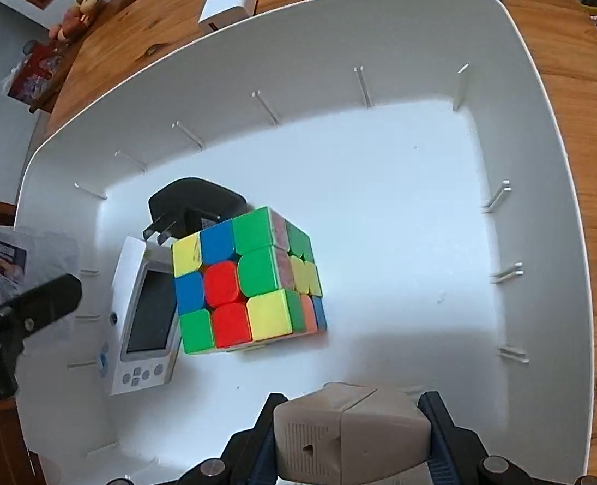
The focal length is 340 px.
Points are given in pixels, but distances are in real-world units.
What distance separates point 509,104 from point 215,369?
0.21 meters

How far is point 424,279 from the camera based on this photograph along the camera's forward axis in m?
0.16

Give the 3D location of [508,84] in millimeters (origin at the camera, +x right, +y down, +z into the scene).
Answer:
(79, -70, 107)

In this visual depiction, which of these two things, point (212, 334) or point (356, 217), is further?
point (356, 217)

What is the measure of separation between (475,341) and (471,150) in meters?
0.10

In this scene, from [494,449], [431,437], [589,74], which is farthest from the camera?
[589,74]

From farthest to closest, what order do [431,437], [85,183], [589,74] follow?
[85,183], [589,74], [431,437]

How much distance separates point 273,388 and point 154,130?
0.18m

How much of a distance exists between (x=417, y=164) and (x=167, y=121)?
0.512ft

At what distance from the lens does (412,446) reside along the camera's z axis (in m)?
0.08

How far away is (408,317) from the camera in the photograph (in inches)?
6.21

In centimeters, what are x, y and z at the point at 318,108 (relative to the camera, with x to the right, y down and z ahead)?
(0.9, -8.3, 19.7)

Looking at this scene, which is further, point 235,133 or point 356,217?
point 235,133

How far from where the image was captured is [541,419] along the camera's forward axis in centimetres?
8.7

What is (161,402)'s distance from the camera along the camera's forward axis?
20.2 centimetres

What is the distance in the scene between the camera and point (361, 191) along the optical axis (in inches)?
7.14

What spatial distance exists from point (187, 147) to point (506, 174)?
20.2 centimetres

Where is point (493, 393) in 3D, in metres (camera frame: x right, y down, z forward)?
(0.095, 0.072, 0.133)

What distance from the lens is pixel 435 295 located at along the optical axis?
15.5 cm

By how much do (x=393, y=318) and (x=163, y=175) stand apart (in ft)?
0.63

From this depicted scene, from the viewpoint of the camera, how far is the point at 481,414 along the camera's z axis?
0.13m

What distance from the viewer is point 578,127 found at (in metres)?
0.15

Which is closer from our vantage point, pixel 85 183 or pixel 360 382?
pixel 360 382
